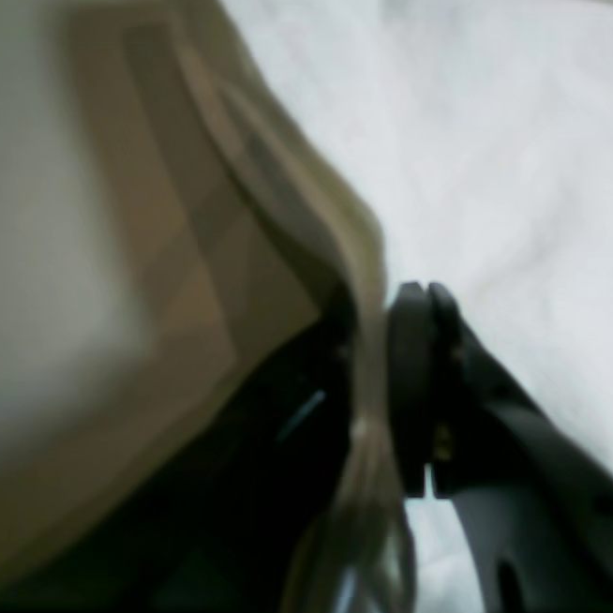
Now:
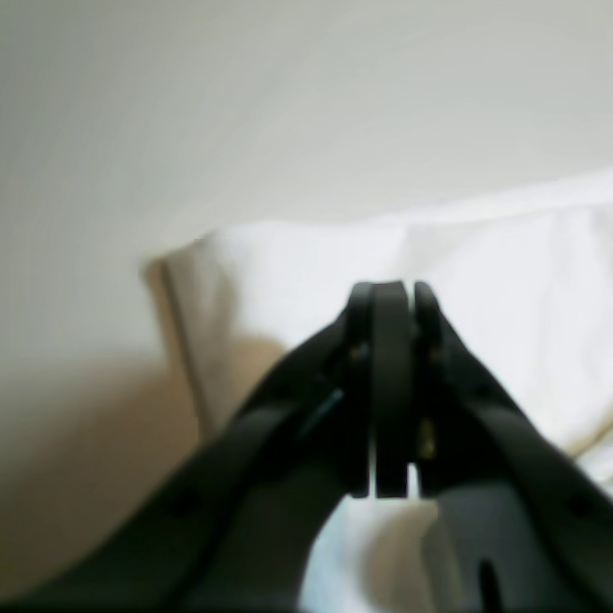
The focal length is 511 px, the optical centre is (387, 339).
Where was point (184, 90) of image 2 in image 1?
out of view
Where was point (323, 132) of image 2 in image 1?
out of view
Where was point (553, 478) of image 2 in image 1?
on the gripper
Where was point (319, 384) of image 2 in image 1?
on the gripper
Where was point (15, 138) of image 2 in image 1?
out of view
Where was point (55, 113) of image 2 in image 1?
out of view
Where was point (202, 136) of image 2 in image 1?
out of view
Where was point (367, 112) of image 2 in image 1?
out of view
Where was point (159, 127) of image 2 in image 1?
out of view
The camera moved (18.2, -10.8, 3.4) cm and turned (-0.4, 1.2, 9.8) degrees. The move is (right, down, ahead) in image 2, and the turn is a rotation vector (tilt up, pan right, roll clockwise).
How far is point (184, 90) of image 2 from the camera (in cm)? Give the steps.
In image 1: out of view, so can't triangulate
Depth by eye: about 16.7 cm
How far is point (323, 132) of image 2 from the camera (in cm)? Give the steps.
In image 1: out of view, so can't triangulate
Depth by eye: about 18.2 cm
